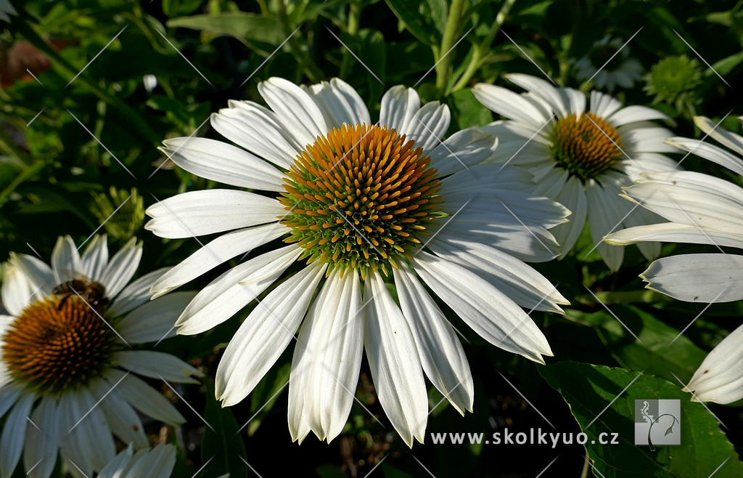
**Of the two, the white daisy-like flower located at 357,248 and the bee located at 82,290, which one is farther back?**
bee

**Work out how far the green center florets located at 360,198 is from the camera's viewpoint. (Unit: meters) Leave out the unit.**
0.122

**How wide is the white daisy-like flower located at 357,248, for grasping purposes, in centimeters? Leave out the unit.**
9.2

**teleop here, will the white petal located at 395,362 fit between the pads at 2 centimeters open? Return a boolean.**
True

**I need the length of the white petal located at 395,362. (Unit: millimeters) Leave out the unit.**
35

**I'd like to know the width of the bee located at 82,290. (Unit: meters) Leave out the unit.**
0.006

